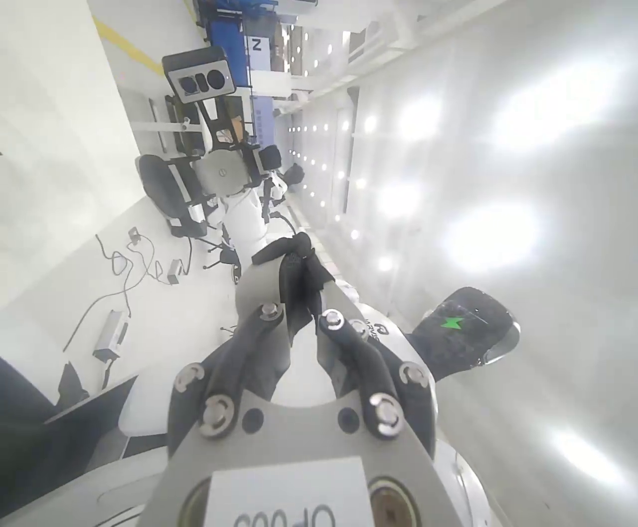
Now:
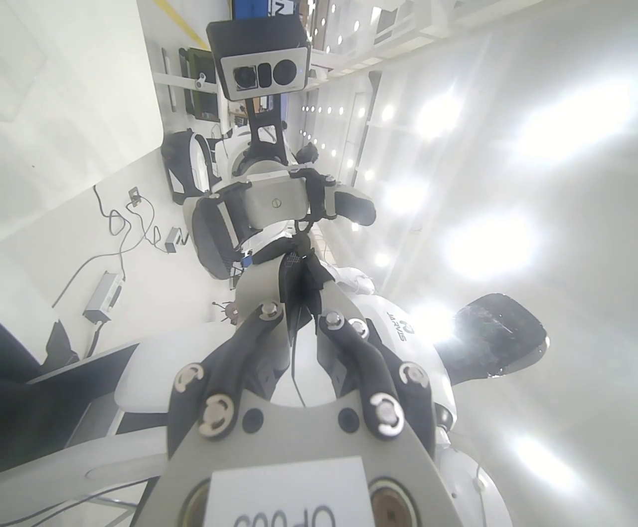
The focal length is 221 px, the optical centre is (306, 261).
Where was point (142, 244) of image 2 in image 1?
[145, 279]
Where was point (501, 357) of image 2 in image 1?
[476, 347]
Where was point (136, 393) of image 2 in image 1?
[139, 416]
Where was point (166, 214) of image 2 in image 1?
[166, 249]
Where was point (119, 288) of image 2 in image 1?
[125, 324]
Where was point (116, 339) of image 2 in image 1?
[126, 372]
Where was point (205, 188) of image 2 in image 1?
[201, 219]
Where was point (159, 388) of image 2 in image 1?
[161, 409]
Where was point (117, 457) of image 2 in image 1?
[124, 479]
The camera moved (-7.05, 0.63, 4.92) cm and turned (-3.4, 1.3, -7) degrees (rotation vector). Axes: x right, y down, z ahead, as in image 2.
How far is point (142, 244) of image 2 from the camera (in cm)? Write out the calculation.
Match in image 1: (145, 279)
Lens distortion: small
Without the rotation = (145, 279) rotated by (3.4, -1.3, 7) degrees = (137, 246)
Shift in x = 137 − 142 = -5 px, too small to triangulate
Estimated depth ≈ 171.8 cm
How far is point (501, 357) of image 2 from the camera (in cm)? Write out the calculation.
Match in image 1: (476, 347)
Lens distortion: small
Without the rotation = (476, 347) rotated by (3.4, -1.3, 7) degrees = (454, 350)
Shift in x = 454 − 501 = -47 px
Pixels from centre = 454 − 306 = 148 px
Depth = (focal length × move right − pixels from centre × move ahead) / shift = (221 × (-7.05) − 148 × 4.92) / (-47) = (-1558.05 − 728.16) / (-47) = -2286.21 / (-47) = 48.6 cm
